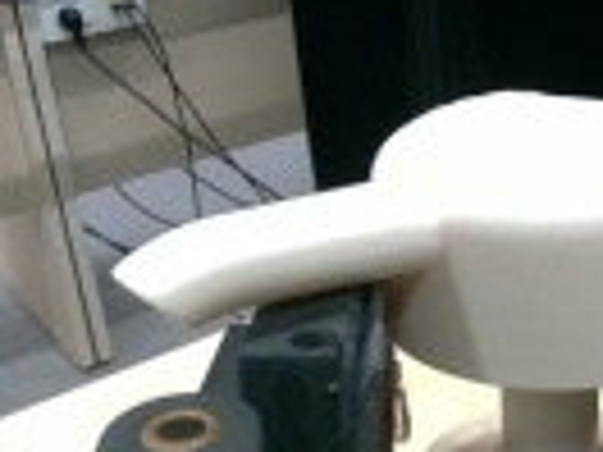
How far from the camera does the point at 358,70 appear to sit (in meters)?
1.487

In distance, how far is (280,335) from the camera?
0.262 feet

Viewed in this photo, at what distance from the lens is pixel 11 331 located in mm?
2105

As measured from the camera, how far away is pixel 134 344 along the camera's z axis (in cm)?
194.5

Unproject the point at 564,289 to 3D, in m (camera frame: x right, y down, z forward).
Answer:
(0.021, 0.005, 0.077)

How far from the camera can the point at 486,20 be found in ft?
4.662

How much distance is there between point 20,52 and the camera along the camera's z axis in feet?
5.415

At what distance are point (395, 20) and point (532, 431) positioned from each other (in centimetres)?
142.0

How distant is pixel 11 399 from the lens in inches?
73.43

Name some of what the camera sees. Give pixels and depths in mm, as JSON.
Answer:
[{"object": "pump bottle", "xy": [550, 335], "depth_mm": 78}]

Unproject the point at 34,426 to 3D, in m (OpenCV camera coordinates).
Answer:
(-0.133, 0.102, 0.537)

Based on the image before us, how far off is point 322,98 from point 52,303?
744 millimetres

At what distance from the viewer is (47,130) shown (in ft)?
5.624
